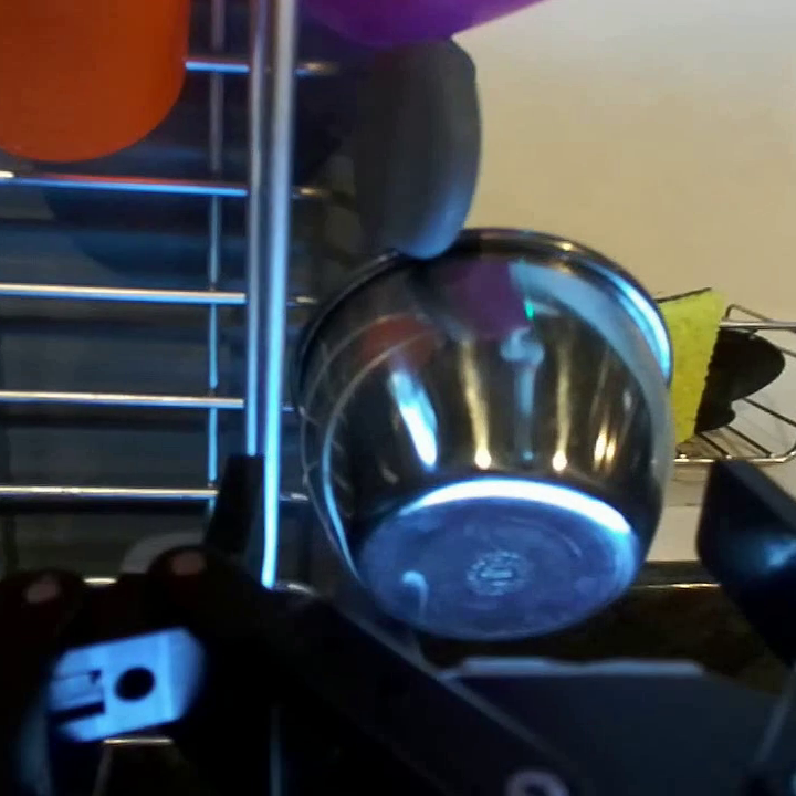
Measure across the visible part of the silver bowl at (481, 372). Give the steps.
Physical size ≈ 8.7 cm
Edges: (479, 230), (488, 639)
Size in pixels = √((488 − 479)² + (639 − 230)²) = 409 px
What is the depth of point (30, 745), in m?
0.082
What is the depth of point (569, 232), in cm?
50.6
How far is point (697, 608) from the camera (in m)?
0.337
